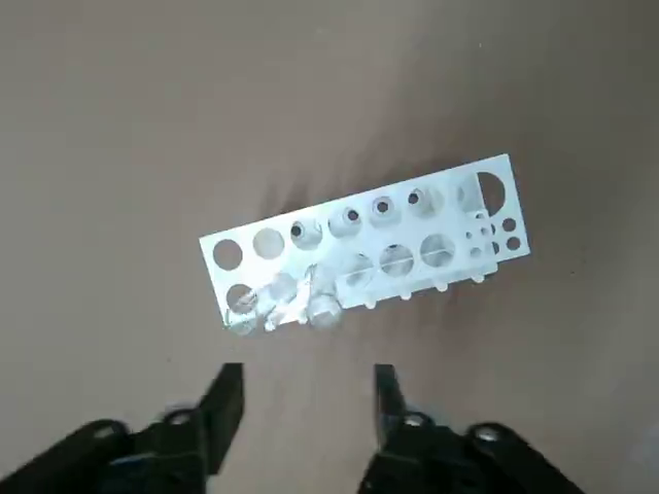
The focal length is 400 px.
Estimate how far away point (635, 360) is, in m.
0.360
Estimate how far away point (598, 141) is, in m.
0.336
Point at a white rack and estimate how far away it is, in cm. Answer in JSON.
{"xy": [359, 248], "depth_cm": 27.7}
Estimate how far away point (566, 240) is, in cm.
35.1
